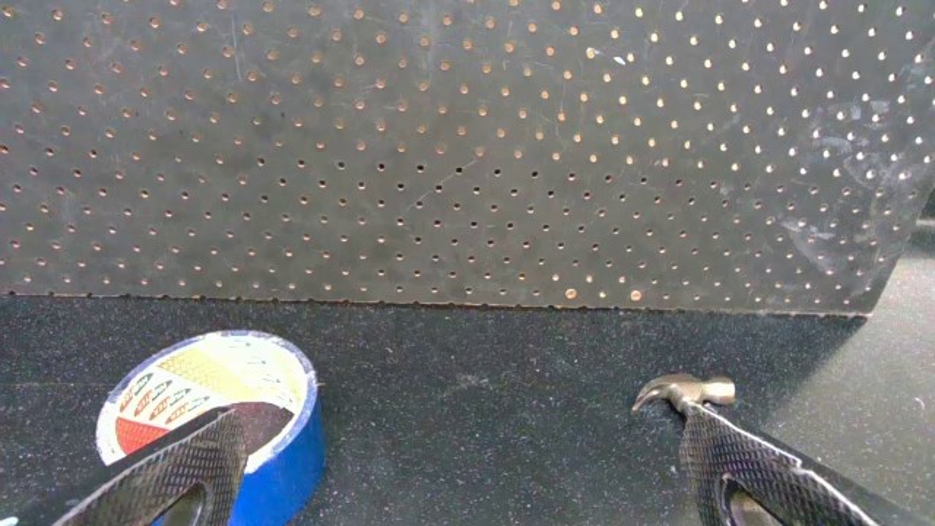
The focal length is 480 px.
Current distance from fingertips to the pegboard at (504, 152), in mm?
234 mm
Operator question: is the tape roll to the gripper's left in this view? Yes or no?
Yes
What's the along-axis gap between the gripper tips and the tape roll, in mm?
103 mm
